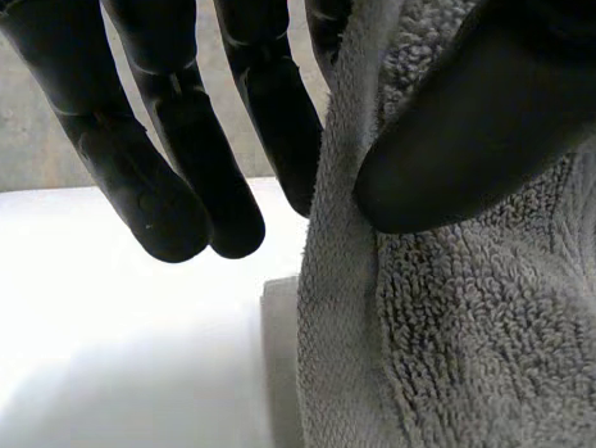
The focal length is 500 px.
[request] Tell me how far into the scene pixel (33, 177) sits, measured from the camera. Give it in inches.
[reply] 22.9 in
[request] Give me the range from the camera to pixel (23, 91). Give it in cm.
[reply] 55.9 cm
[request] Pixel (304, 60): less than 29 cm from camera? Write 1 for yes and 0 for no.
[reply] 0
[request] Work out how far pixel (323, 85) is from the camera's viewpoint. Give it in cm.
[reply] 60.7 cm
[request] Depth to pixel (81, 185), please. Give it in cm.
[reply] 58.8 cm
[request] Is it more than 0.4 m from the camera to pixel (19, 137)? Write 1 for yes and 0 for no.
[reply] 1
